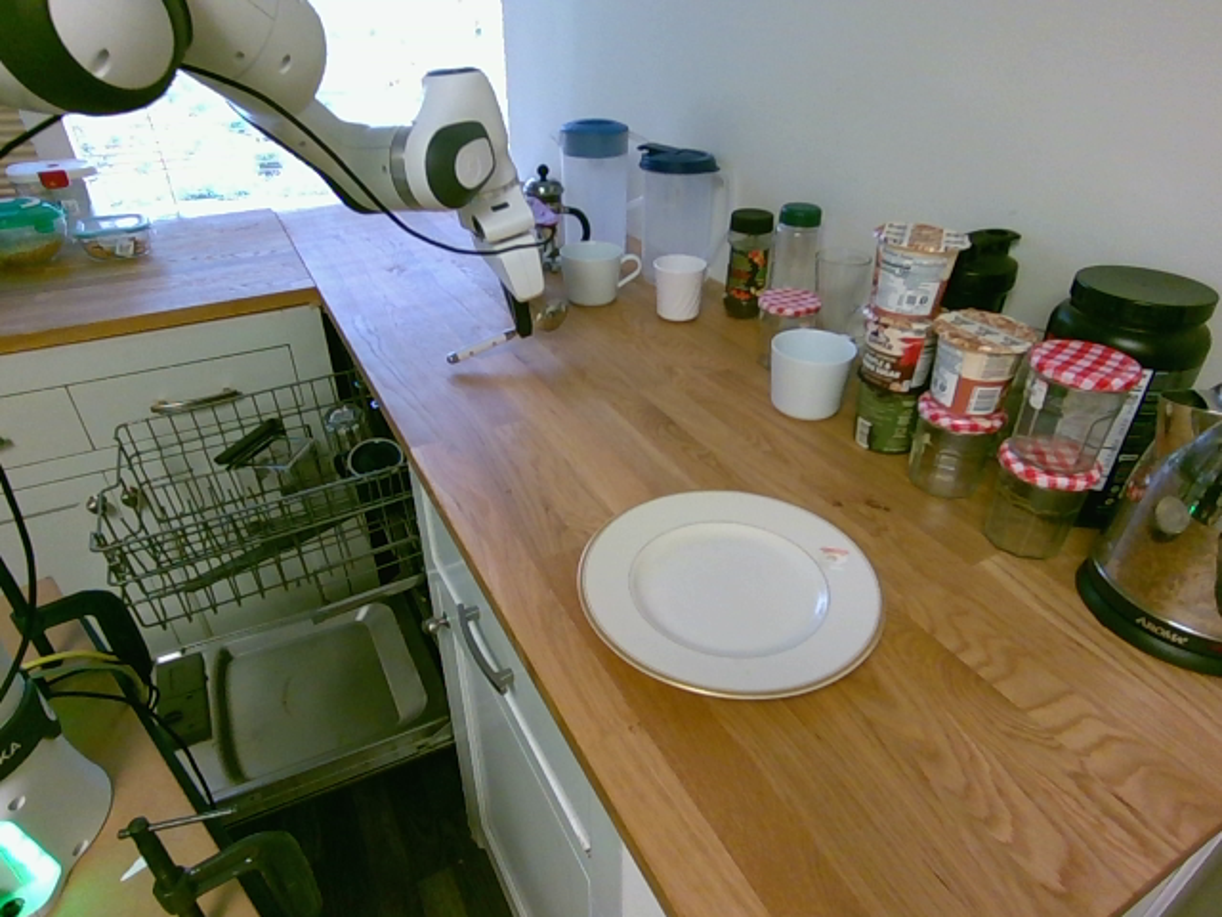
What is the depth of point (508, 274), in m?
0.888
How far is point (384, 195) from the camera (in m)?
0.815
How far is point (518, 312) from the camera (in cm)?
101.2
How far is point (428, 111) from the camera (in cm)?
79.0
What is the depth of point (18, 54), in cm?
41.6
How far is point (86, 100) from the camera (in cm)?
44.5
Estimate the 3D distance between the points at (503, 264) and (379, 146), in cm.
18.1
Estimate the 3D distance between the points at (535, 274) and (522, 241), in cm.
4.1
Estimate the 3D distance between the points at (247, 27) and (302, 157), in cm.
22.7
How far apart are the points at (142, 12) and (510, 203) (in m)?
0.478
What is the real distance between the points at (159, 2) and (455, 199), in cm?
37.0
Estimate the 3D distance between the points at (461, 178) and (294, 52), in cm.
22.7
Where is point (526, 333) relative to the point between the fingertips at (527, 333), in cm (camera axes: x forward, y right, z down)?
-1.1, -0.1, 0.2
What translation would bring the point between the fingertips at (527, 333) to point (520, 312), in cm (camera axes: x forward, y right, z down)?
-3.9, -0.6, -2.2
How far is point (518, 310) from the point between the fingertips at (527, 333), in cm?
4.9
